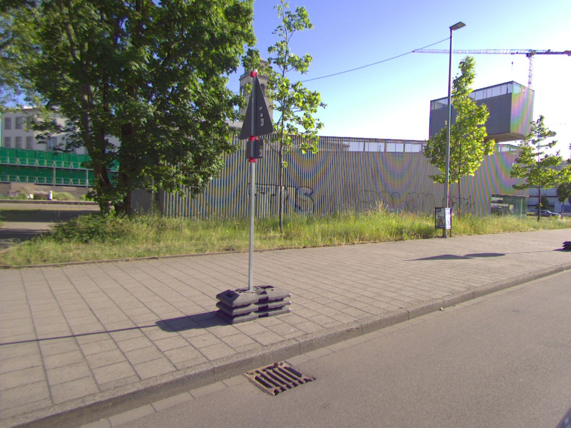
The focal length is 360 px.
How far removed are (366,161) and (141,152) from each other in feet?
55.0

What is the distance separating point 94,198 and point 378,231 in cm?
956

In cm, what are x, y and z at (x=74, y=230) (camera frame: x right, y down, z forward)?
(-571, 41, 1019)

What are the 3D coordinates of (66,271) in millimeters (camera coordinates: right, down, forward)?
(-3850, 987, 6651)

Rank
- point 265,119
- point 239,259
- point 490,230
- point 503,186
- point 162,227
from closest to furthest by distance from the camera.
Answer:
1. point 265,119
2. point 239,259
3. point 162,227
4. point 490,230
5. point 503,186

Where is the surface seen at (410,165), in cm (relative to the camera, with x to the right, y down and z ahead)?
(938, -344, 2675)

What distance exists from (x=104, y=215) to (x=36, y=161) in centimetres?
6525

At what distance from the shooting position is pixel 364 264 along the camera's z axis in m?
8.31

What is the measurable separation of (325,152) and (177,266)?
16.4 metres

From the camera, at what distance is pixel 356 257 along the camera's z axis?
9.10 meters

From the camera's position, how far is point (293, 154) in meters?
21.3

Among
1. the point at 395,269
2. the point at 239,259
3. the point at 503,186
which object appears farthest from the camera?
the point at 503,186

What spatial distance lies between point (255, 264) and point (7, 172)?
233 feet

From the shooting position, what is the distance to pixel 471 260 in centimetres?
922

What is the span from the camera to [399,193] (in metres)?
26.2

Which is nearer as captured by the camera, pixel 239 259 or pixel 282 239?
pixel 239 259

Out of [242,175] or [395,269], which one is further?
[242,175]

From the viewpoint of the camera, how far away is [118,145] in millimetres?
10803

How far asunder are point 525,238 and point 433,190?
42.6 feet

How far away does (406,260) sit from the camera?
8967mm

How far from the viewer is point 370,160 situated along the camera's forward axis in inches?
967

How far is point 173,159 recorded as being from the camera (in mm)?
11203

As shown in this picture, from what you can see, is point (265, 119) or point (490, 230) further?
point (490, 230)
